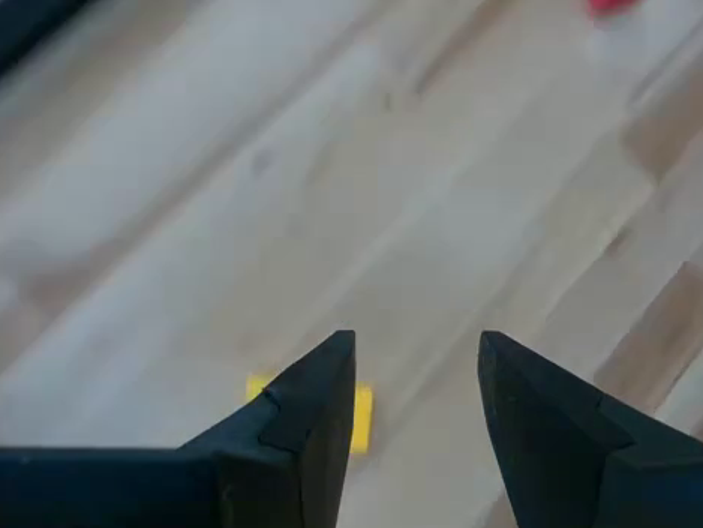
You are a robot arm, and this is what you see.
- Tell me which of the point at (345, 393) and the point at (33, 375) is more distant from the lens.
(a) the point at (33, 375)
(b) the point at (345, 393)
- (a) the point at (33, 375)
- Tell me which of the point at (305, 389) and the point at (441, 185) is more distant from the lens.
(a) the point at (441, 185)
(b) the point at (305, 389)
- (a) the point at (441, 185)
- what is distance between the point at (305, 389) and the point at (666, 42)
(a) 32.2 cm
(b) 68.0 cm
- (a) 32.2 cm
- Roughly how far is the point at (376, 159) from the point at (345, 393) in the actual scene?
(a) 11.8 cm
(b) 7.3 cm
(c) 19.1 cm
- (c) 19.1 cm
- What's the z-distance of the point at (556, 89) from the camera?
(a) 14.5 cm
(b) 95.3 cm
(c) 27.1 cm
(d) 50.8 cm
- (c) 27.1 cm
